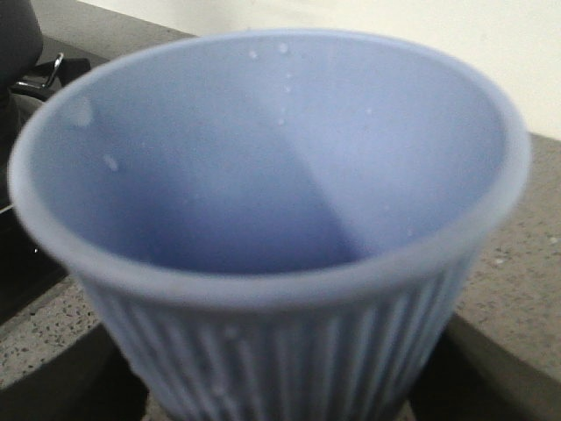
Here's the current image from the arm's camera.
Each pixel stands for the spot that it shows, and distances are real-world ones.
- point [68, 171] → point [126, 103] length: 2.1 cm
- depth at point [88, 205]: 8.3 cm
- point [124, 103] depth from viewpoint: 9.2 cm
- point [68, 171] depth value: 7.9 cm
